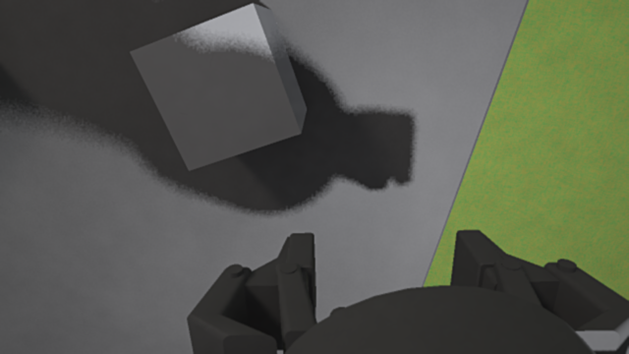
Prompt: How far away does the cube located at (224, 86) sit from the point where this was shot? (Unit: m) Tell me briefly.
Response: 0.129 metres, roughly.

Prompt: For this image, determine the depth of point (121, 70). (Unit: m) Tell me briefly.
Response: Somewhere near 0.172 metres.

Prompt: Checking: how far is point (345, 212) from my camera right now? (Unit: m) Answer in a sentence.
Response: Point (345, 212) sits about 0.196 metres away.

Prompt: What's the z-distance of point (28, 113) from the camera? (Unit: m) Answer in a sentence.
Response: The camera is 0.181 metres from point (28, 113).

